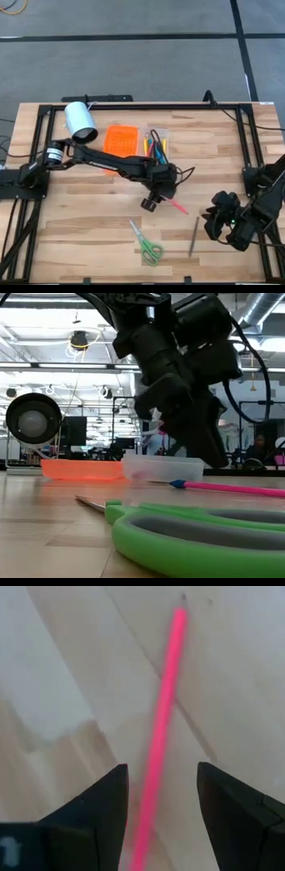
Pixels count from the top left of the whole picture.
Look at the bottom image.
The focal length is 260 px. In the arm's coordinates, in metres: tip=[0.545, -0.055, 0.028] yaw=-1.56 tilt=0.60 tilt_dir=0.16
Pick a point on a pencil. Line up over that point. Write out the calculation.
Pencil: pixel (169, 673)
Going straight down, the gripper lands at: (166, 779)
Gap right in the picture: about 0.004 m
Gap up in the picture: about 0.059 m
Picture right, in the arm's axes = (cos(yaw), sin(yaw)) = (cos(-1.56), sin(-1.56)) = (0.011, -1.000)
Picture up, in the arm's axes = (-sin(yaw), cos(yaw)) = (1.000, 0.011)
Move = gap right * picture right + gap up * picture up = 0.004 * (0.011, -1.000) + 0.059 * (1.000, 0.011) = (0.059, -0.003) m
New position = tip + move = (0.545, -0.055) + (0.059, -0.003) = (0.604, -0.058) m
Length of the move = sqrt(0.059^2 + (-0.003)^2) = 0.059 m
Already lined up (within 0.02 m)? 0.059 >= 0.02, so no
